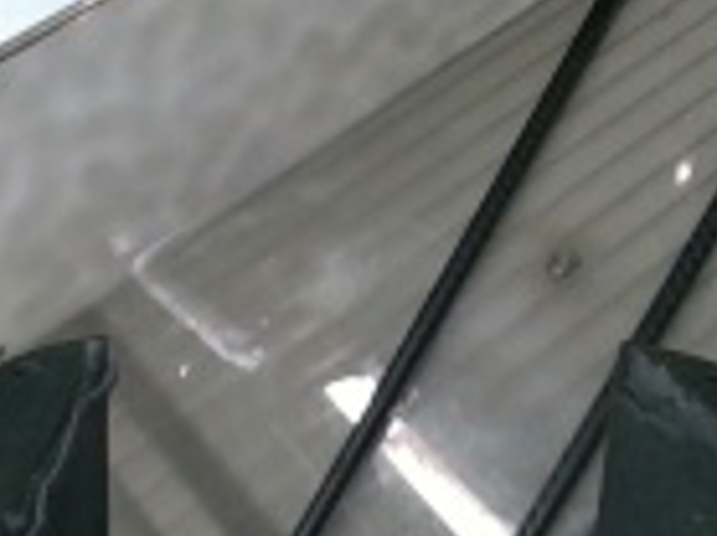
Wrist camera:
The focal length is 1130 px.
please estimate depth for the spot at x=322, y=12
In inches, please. 11 inches
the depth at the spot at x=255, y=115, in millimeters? 286 millimeters
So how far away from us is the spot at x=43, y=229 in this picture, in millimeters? 260 millimeters
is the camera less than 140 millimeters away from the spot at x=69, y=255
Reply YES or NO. NO
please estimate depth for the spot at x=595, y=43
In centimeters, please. 32 centimeters
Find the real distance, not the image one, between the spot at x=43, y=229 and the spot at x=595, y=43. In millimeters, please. 158 millimeters
